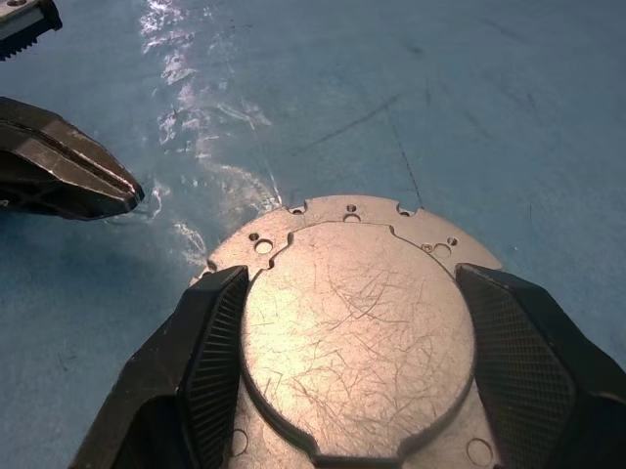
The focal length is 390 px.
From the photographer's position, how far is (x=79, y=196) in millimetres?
109

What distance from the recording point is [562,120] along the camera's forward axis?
0.657ft

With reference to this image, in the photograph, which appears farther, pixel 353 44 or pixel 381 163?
pixel 353 44

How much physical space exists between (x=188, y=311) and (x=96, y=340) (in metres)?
0.084

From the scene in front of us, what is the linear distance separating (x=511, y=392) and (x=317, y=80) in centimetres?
19.1

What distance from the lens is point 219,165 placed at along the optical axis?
0.188m

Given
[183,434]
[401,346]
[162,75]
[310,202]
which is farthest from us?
[162,75]

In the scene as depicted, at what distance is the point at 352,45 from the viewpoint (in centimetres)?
23.9

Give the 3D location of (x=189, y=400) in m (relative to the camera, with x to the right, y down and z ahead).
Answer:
(-0.019, 0.027, 0.062)

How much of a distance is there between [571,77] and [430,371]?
22.1cm

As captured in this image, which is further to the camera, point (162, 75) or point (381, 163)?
point (162, 75)

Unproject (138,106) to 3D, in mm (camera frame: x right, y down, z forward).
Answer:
(-93, -70, 209)

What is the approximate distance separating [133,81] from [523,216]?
21.7cm

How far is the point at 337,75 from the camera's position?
0.223m

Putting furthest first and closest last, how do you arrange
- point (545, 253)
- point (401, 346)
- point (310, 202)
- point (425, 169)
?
point (425, 169)
point (545, 253)
point (310, 202)
point (401, 346)

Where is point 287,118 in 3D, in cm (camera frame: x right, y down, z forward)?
(-1.2, -6.2, 20.5)

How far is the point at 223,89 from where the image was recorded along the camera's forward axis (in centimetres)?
21.7

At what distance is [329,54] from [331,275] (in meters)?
0.182

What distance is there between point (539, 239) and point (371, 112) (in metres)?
0.102

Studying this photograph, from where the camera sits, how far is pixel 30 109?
11.3 cm

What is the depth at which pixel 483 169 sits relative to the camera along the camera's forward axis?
182mm

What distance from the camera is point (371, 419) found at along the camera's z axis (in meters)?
0.076
